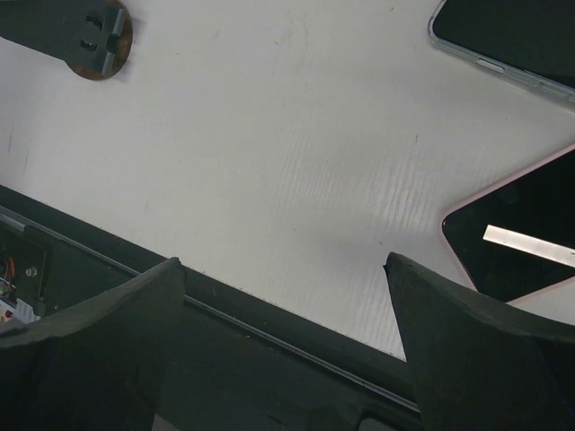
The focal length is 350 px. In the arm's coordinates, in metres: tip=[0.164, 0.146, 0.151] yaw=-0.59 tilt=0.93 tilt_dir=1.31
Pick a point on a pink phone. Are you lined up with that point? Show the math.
Pink phone: pixel (521, 233)
Where the gripper would land if lowered straight down: (359, 238)
Error right in the picture ≈ 0.106 m
Error up in the picture ≈ 0.006 m
Picture right, in the arm's axes = (cos(yaw), sin(yaw)) = (cos(-0.59), sin(-0.59)) = (0.831, -0.556)
Picture up, in the arm's axes = (-sin(yaw), cos(yaw)) = (0.556, 0.831)
Move = error right × picture right + error up × picture up = 0.106 × (0.831, -0.556) + 0.006 × (0.556, 0.831) = (0.091, -0.054) m
Goal = tip + move = (0.164, 0.146) + (0.091, -0.054) = (0.255, 0.092) m
Length of the move = √(0.091² + (-0.054)²) = 0.106 m
Lined up (within 0.02 m)? 0.106 ≥ 0.02, so no
